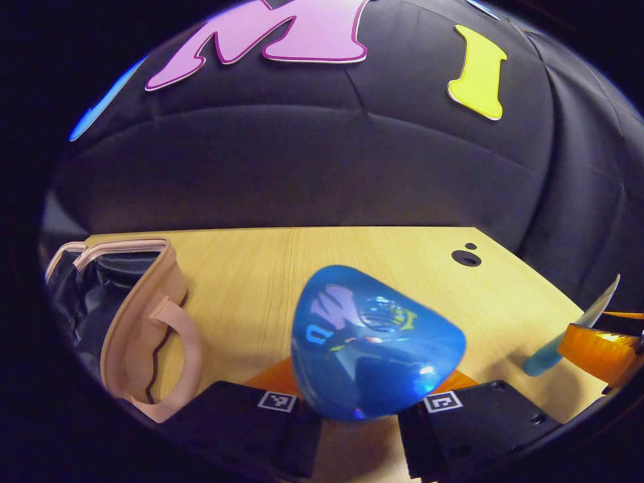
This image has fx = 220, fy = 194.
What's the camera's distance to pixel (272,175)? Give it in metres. 0.311 m
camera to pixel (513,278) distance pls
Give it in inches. 9.3 in
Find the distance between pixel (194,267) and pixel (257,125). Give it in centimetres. 24.2 cm
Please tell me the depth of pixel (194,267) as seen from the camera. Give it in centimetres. 27.6 cm
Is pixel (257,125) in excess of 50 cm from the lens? no
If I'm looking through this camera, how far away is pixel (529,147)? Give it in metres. 0.267 m
